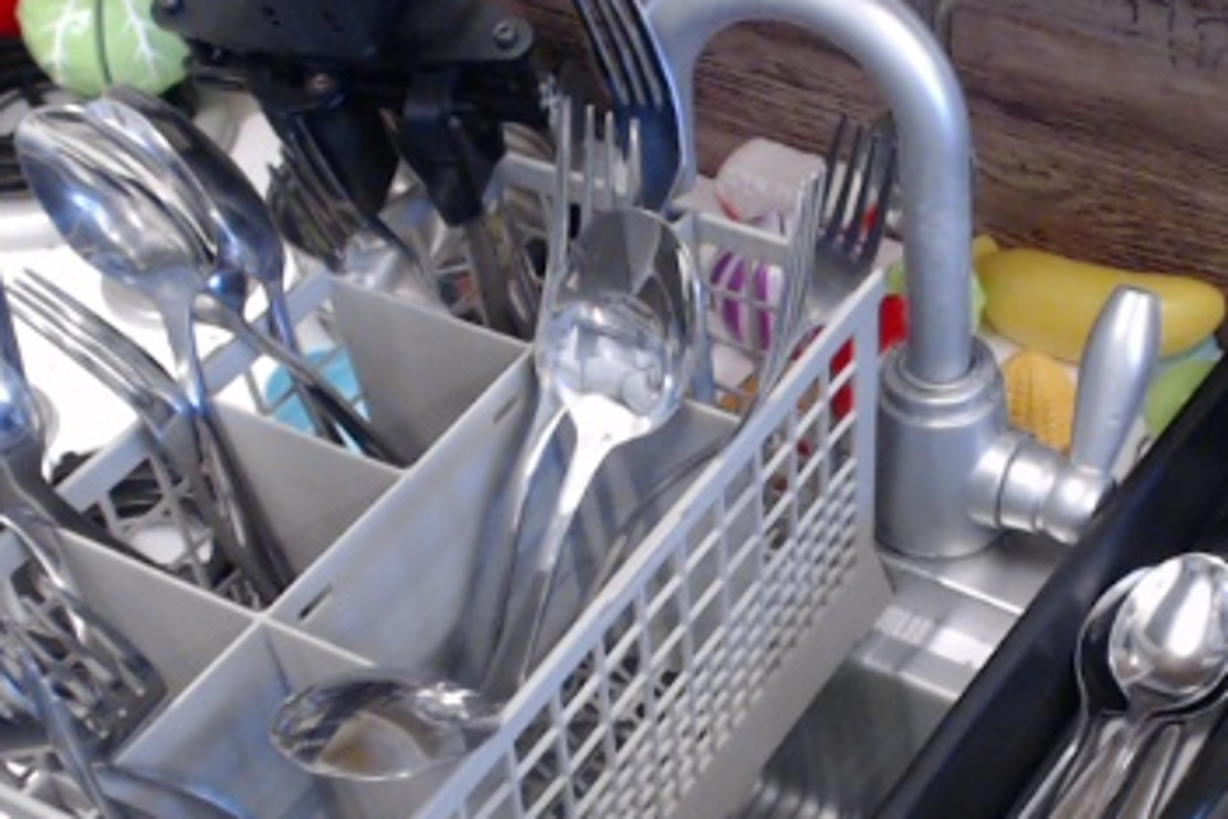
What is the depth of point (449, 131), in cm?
54.4
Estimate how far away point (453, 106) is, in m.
0.542
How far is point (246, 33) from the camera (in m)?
0.536
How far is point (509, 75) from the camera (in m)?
0.535
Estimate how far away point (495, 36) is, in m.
0.527
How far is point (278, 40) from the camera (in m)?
0.529
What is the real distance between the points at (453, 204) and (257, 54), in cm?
6.2
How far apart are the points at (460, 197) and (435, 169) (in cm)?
1.3
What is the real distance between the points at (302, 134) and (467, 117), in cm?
4.6
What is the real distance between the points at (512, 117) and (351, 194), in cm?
6.6
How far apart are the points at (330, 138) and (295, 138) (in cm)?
1.0
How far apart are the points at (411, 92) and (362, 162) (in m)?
0.049
